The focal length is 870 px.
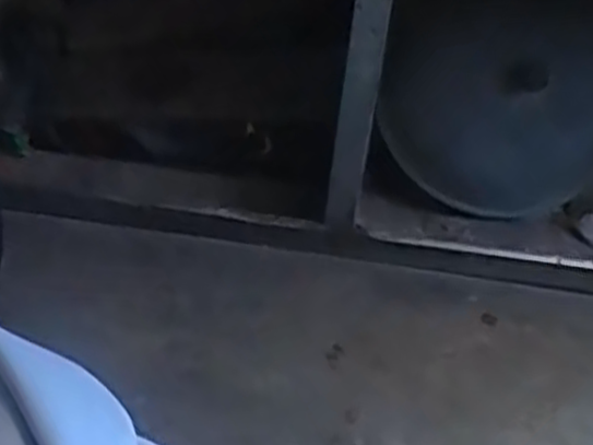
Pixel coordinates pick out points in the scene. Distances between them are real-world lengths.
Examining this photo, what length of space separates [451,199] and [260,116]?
21.8cm

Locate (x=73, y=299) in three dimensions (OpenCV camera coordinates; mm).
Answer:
(-208, 71, 810)

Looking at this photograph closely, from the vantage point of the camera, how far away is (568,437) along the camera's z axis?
776 millimetres

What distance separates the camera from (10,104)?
0.91m

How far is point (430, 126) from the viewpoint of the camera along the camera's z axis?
874 mm

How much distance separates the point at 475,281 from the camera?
2.952 feet

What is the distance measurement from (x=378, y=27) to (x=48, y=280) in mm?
389

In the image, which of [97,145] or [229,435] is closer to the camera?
[229,435]

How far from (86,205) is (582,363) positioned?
513mm

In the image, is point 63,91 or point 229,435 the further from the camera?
point 63,91

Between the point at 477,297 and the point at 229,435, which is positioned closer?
the point at 229,435

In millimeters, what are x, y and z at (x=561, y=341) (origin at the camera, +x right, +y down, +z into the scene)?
(254, 114, 860)

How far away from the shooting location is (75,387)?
620mm

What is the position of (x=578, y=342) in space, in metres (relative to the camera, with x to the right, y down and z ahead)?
(0.268, 0.114, 0.858)

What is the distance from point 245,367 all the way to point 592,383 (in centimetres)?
31.9

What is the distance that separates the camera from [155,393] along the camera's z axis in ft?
2.50

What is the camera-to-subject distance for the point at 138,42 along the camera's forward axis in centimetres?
92.7

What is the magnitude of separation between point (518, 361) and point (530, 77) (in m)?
0.27

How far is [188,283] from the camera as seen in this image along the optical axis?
0.84 meters

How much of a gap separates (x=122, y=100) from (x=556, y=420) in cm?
53.5

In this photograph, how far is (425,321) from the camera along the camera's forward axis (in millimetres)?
861
